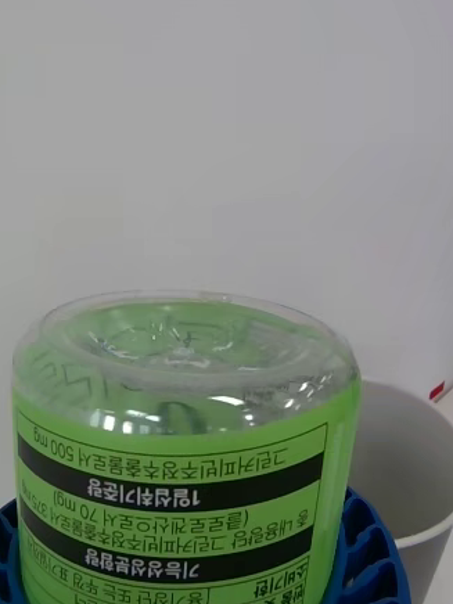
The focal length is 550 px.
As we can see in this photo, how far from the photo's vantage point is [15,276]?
337 mm

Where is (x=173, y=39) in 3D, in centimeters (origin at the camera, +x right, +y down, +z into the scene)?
(-3.6, -17.7, 37.1)

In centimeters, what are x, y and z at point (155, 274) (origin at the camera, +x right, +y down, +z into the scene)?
(-5.4, -2.0, 41.5)

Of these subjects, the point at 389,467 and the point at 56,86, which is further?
the point at 389,467

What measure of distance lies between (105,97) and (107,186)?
0.06 m

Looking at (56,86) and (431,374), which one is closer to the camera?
(56,86)

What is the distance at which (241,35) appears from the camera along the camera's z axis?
40.7 cm

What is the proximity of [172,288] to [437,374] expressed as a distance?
0.55 meters

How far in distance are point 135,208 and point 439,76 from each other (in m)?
0.38

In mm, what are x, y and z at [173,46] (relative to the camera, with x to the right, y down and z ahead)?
(-36, -173, 372)

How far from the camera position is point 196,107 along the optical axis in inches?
15.68

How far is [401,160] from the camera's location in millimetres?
581

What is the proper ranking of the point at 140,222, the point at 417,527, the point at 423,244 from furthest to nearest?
the point at 423,244 > the point at 417,527 > the point at 140,222

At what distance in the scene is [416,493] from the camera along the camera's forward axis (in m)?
0.53

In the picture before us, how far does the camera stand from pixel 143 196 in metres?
0.39

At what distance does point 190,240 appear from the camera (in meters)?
0.43

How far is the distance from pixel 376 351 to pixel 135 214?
1.319ft

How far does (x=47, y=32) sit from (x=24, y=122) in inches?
2.09

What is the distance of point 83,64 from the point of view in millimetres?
333

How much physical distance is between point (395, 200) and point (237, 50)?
0.874ft

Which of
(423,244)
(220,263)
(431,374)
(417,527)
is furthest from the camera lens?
(431,374)

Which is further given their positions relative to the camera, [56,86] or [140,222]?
[140,222]

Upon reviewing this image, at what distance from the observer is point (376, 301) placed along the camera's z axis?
0.64 meters
